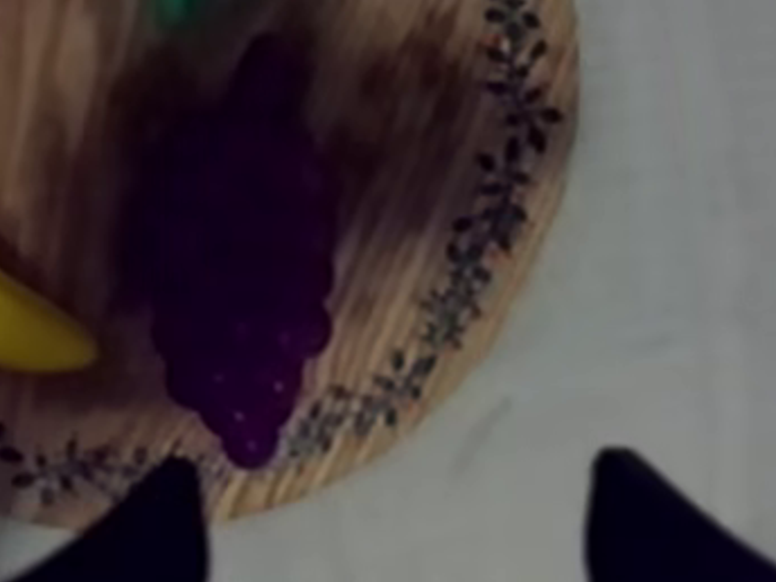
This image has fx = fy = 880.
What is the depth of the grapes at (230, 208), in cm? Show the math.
Real size ≈ 11.1 cm
Endpoints: (218, 437), (239, 63)
Size in the image = √((239 - 218)² + (437 - 63)²) = 375 px
Distance = focal length · real size / size in the image = 880 · 11.1 / 375 = 26.0 cm
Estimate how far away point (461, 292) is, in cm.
29.7
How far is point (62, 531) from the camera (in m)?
0.289
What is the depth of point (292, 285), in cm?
24.6
